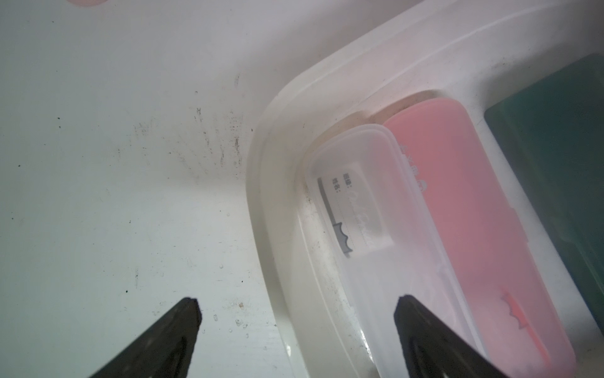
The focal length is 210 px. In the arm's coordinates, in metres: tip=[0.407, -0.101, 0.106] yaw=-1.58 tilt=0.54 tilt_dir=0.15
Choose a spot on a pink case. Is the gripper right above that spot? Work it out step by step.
Pink case: at (477, 222)
Going straight down, the gripper lands at: (309, 253)
Offset right in the picture ~ 0.133 m
Offset up in the picture ~ 0.028 m
Picture right, in the arm's axes = (cos(yaw), sin(yaw)) = (cos(-1.58), sin(-1.58)) = (-0.009, -1.000)
Picture up, in the arm's axes = (-sin(yaw), cos(yaw)) = (1.000, -0.009)
Move = offset right * picture right + offset up * picture up = 0.133 * (-0.009, -1.000) + 0.028 * (1.000, -0.009) = (0.027, -0.133) m
New position = tip + move = (0.407, -0.101) + (0.027, -0.133) = (0.434, -0.234) m
Length of the move = sqrt(0.027**2 + (-0.133)**2) = 0.136 m
Lined up (within 0.02 m)? 0.136 >= 0.02, so no
